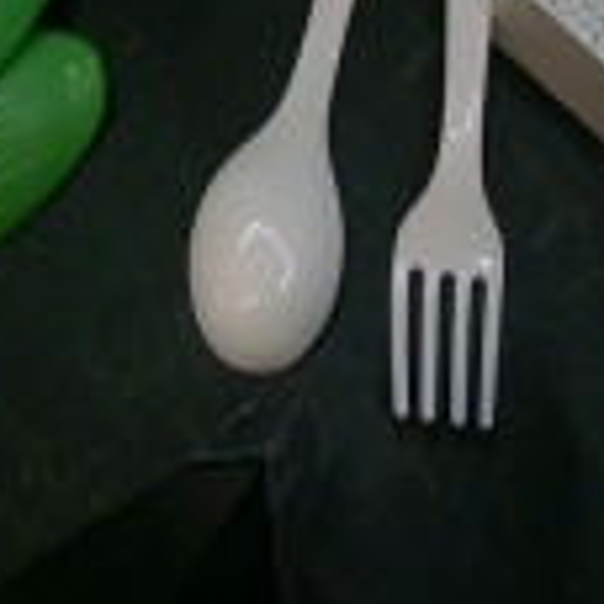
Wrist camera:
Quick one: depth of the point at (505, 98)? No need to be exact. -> around 7 in
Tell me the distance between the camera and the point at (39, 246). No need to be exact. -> around 7 in
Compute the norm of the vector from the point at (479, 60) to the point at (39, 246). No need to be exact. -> around 4 in
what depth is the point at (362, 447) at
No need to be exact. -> around 7 in
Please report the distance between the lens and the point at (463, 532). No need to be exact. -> around 7 in
